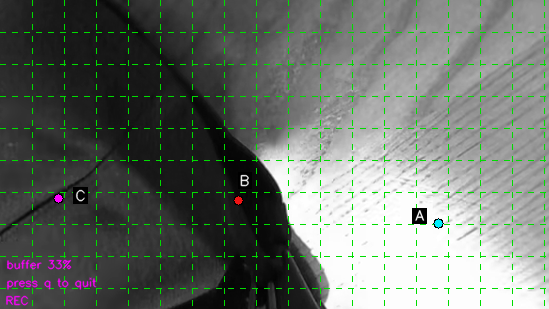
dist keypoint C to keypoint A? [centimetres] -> 14.9 cm.
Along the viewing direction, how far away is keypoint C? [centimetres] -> 12.8 cm.
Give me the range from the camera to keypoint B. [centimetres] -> 12.7 cm.
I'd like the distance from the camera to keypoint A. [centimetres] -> 13.5 cm.
